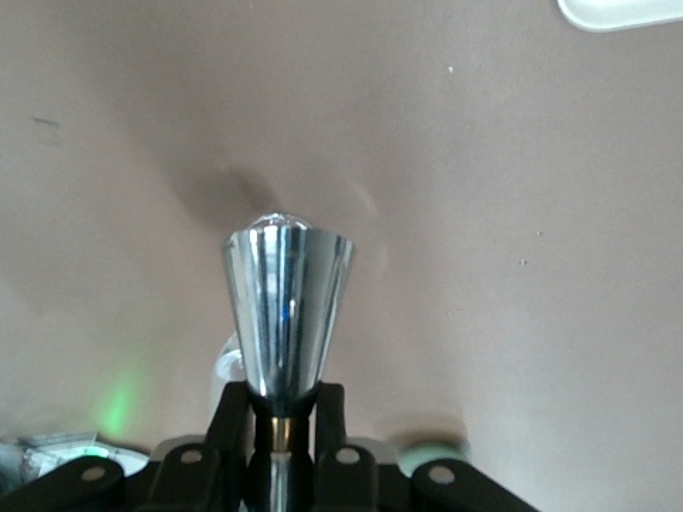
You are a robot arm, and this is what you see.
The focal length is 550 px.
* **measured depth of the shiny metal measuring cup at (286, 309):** 0.149 meters
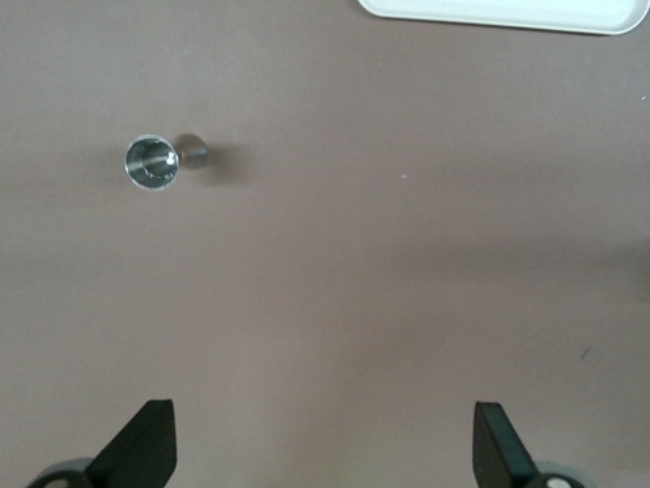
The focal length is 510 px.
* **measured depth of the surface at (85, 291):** 0.613 meters
